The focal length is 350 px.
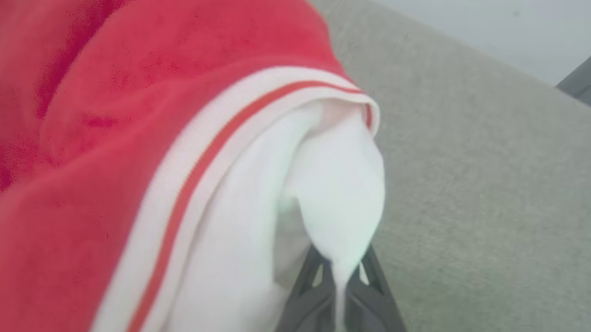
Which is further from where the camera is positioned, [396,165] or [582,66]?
[582,66]

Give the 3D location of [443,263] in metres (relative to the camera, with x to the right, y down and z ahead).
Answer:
(0.078, 0.052, 0.173)

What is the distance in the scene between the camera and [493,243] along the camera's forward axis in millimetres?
183

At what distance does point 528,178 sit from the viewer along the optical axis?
209 mm

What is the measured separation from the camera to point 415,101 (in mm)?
221

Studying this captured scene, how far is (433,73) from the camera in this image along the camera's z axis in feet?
0.782

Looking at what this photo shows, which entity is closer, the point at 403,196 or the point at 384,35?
the point at 403,196

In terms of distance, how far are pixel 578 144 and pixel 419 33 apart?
145 mm

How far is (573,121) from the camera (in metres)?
0.244

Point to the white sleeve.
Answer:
(306, 209)

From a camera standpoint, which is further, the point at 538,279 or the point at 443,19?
the point at 443,19

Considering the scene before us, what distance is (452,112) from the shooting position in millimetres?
223

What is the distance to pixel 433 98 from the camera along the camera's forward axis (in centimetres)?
22.6

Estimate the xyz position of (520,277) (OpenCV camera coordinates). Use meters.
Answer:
(0.126, 0.062, 0.177)

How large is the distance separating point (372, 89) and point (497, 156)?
9.3 centimetres

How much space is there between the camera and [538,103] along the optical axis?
0.802ft

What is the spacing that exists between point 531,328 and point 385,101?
0.503 feet

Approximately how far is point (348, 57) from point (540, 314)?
191 millimetres
